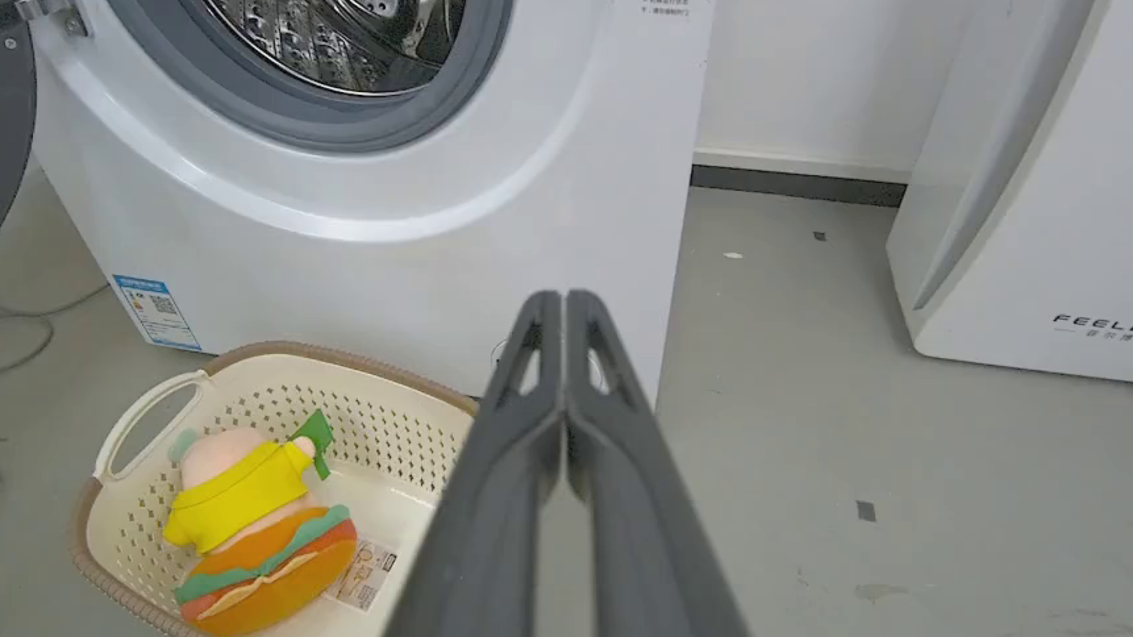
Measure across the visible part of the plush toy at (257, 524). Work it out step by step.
True size ≈ 16.3 cm
Edge pixels: (240, 428), (276, 622)
Size in the image = √((276 − 240)² + (622 − 428)²) = 197 px
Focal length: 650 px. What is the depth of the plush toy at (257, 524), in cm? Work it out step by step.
Distance = focal length × true size ÷ size in the image = 650 × 16.3 ÷ 197 = 53.8 cm
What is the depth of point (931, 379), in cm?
74.5
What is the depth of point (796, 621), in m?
0.549
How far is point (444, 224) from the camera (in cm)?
55.3
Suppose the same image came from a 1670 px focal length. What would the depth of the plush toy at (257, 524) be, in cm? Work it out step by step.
Distance = focal length × true size ÷ size in the image = 1670 × 16.3 ÷ 197 = 138.2 cm
